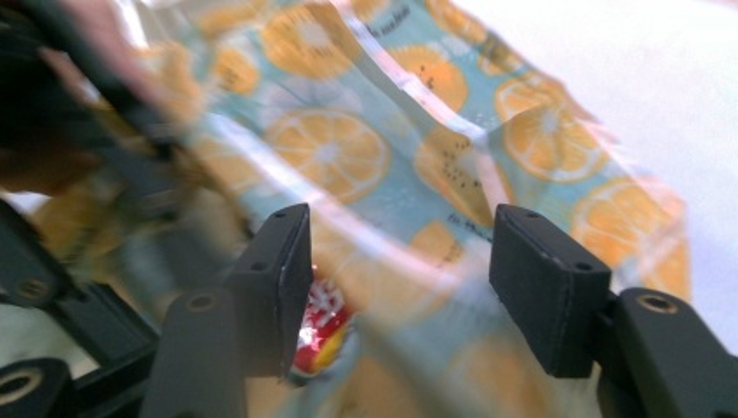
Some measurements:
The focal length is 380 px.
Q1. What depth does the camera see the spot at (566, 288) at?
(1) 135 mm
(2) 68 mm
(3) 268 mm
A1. 2

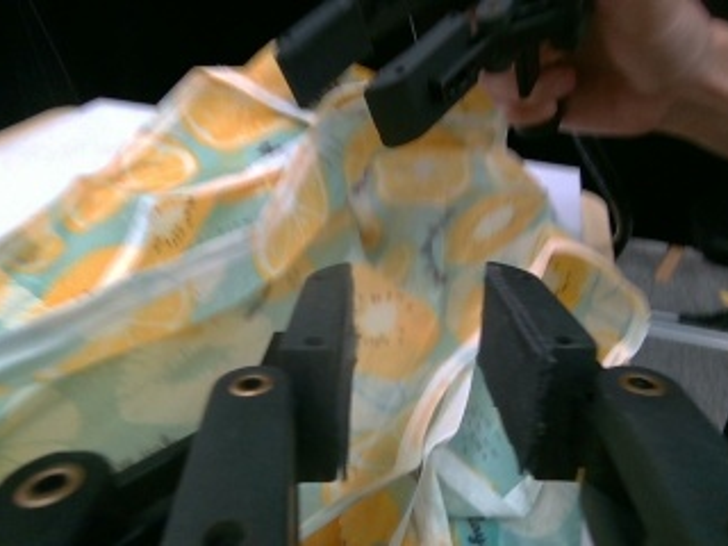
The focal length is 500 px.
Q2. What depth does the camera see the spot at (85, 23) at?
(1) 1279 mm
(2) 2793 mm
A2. 1

